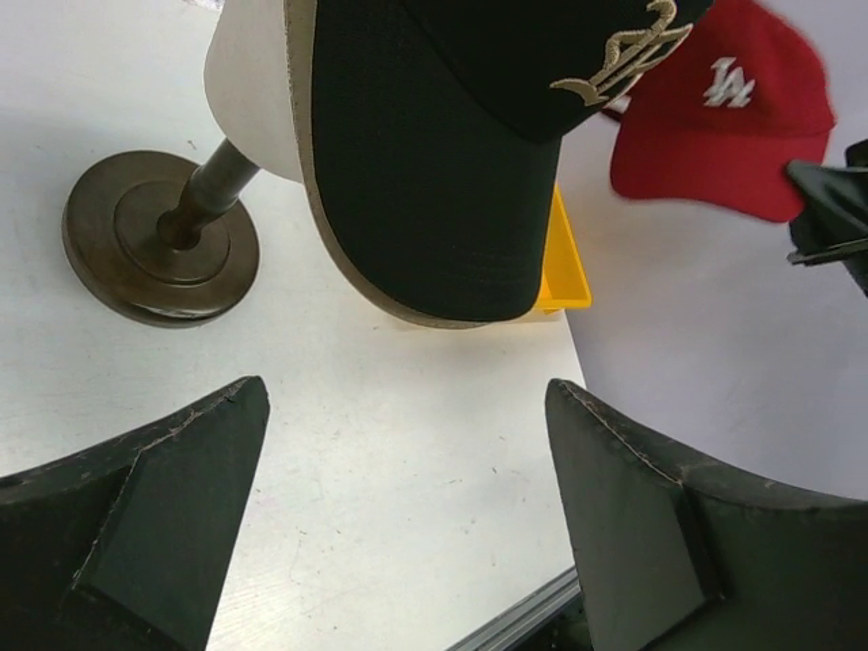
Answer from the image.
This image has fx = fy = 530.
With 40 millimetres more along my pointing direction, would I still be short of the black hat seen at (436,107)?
Yes.
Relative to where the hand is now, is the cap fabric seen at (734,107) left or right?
right
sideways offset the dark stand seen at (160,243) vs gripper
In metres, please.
left 0.208
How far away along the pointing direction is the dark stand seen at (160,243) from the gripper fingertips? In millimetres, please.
240
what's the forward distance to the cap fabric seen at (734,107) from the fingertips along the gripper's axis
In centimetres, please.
31.5
